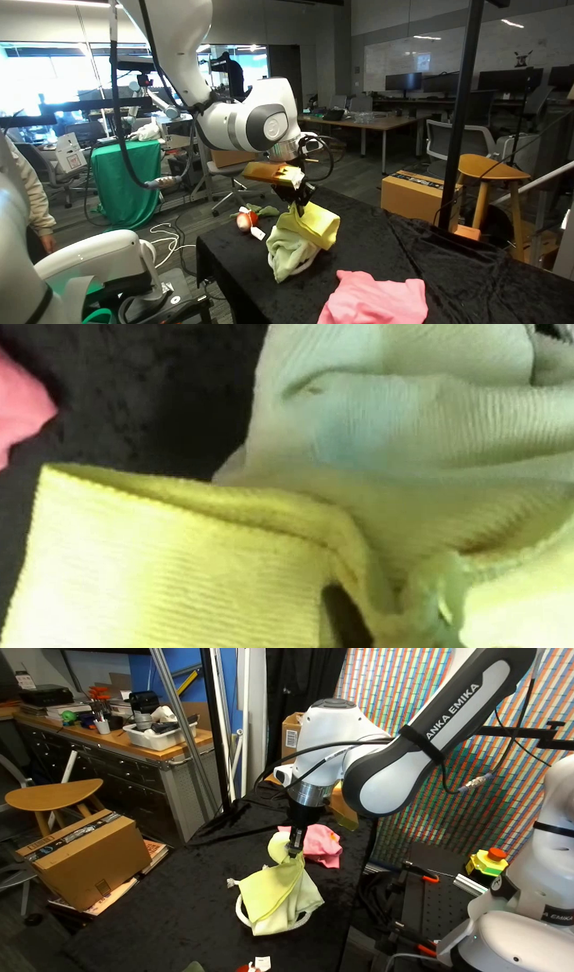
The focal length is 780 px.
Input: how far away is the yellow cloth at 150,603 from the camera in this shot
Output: 17.6 cm
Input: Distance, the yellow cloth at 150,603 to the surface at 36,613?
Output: 2.9 cm
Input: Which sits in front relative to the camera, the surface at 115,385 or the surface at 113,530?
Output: The surface at 113,530
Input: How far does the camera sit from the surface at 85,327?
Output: 30.3 cm
